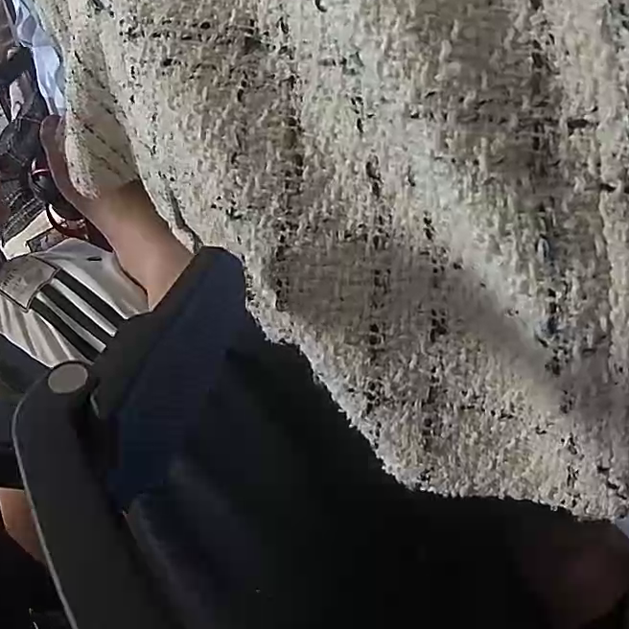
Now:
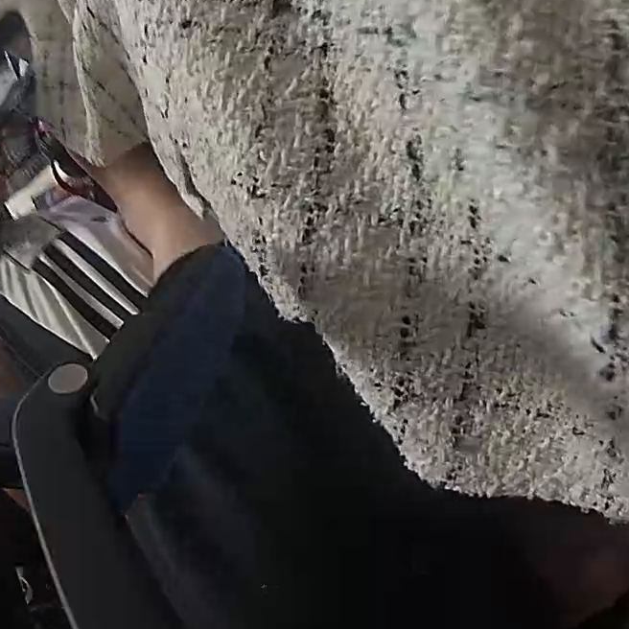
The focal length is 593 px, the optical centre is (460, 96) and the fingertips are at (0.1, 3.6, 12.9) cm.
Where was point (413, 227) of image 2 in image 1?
[377, 242]
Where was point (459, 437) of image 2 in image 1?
[430, 439]
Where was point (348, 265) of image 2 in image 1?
[319, 278]
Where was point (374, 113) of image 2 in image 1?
[337, 138]
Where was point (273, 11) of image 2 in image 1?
[245, 48]
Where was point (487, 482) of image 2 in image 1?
[459, 483]
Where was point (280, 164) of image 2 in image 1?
[254, 187]
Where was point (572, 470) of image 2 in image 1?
[539, 469]
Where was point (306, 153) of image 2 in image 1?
[277, 177]
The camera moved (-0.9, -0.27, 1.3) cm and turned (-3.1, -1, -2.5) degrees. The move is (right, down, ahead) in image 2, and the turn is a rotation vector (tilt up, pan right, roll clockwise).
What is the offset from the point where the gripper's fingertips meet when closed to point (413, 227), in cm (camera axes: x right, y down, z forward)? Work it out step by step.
Match in image 1: (377, 242)
Lens distortion: small
Without the rotation = (377, 242) rotated by (3.1, 1, 2.5) degrees = (383, 205)
Disparity in x = 383 - 413 = -30 px
Pixels from centre = 383 - 460 = -77 px
Depth = (focal length * move right - pixels from centre * move ahead) / disparity = (593 * (-0.9) - (-77) * 1.3) / (-30) = (-533.7 - (-100.1)) / (-30) = -433.6 / (-30) = 14.5 cm
Right of the camera = (x - centre x) * depth / focal length = (413 - 460) * 14.5 / 593 = -1.1 cm
Down from the camera = (y - centre y) * depth / focal length = (227 - 96) * 14.5 / 593 = 3.2 cm
Offset = (right, down, depth) - fingertips = (-1.1, 3.2, 14.5) - (0.1, 3.6, 12.9) = (-1.2, -0.4, 1.6) cm
If I closed now, would that point be between the fingertips? no
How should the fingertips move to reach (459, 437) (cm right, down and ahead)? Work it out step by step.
Match in image 1: (430, 439)
Lens distortion: large, but it has little effect on this depth
Without the rotation = (430, 439) rotated by (3.1, 1, 2.5) degrees = (427, 396)
Disparity in y = 396 - 437 = -41 px
Pixels from centre = 396 - 96 = 300 px
Depth = (focal length * move down - pixels from centre * move ahead) / disparity = (593 * (-0.27) - 300 * 1.3) / (-41) = (-160.11 - 390) / (-41) = -550.11 / (-41) = 13.4 cm
Right of the camera ≈ 0.0 cm
Down from the camera ≈ 8.8 cm
Offset = (right, down, depth) - fingertips = (0.0, 8.8, 13.4) - (0.1, 3.6, 12.9) = (-0.1, 5.2, 0.5) cm
If I closed now, would that point be between the fingertips? no
